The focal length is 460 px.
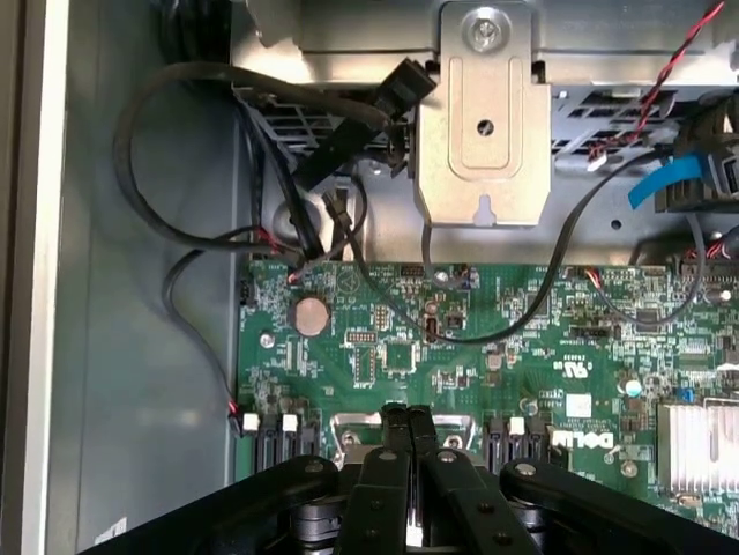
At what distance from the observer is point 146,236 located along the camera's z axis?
159 mm

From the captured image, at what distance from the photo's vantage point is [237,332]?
25.1 cm

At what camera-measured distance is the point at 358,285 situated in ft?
0.818

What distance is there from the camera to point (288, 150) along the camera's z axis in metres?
0.252

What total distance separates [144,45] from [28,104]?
64 mm

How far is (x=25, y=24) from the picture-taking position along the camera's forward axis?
0.106m

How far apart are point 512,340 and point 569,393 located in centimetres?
4.2

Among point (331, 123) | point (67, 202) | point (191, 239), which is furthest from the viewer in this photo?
point (331, 123)

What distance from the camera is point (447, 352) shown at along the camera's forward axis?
0.806 ft

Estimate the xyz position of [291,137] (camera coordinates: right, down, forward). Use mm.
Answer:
(-40, -75, 234)

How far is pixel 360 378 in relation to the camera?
0.247 metres

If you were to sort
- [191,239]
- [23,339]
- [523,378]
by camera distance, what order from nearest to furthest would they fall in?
1. [23,339]
2. [191,239]
3. [523,378]

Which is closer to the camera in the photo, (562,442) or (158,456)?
(158,456)

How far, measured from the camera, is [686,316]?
0.789 ft

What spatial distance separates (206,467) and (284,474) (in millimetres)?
142

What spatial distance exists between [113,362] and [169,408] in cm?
4.4

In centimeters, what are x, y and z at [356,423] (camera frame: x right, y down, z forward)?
(-0.7, 7.6, 24.6)

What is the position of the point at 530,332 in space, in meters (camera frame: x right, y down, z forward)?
(0.087, 0.027, 0.244)

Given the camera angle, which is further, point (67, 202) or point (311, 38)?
point (311, 38)

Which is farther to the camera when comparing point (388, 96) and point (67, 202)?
point (388, 96)

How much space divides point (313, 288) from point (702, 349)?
0.211 meters

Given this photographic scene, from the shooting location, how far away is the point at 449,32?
0.555 feet

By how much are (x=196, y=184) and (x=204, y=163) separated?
0.56 inches
